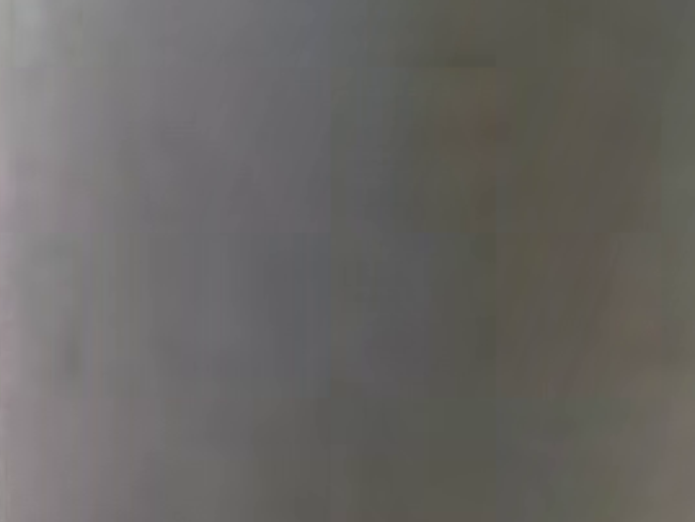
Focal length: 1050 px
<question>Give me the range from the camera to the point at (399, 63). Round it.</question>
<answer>About 2 in from the camera.</answer>
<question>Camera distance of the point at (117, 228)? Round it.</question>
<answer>I'd estimate 2 in.</answer>
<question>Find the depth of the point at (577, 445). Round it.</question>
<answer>That's 2 in.</answer>
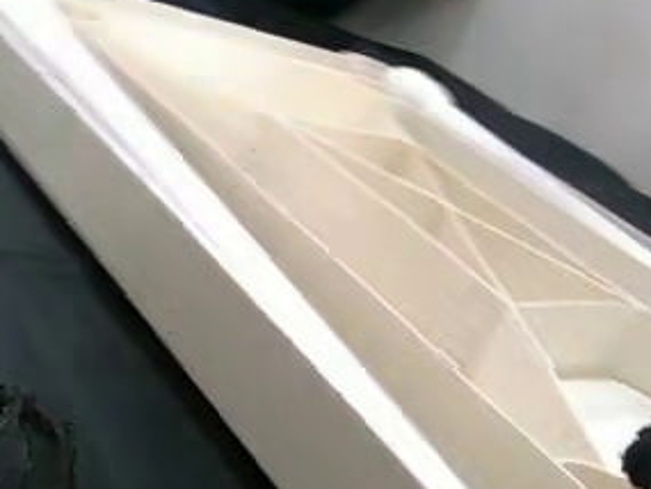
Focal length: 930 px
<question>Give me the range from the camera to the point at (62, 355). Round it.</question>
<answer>About 9 in from the camera.</answer>
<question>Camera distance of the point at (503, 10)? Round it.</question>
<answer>I'd estimate 37 in.</answer>
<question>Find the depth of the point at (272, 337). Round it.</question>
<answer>That's 8 in.</answer>
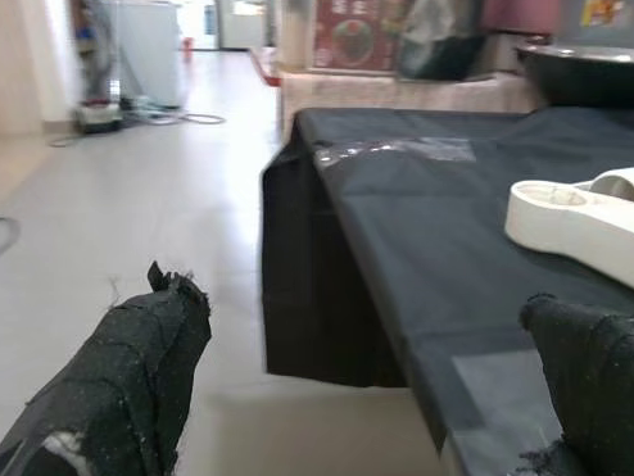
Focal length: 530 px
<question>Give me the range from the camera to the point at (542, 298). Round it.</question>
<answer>About 4 in from the camera.</answer>
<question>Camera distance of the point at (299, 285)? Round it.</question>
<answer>I'd estimate 33 in.</answer>
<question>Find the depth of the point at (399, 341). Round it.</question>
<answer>That's 10 in.</answer>
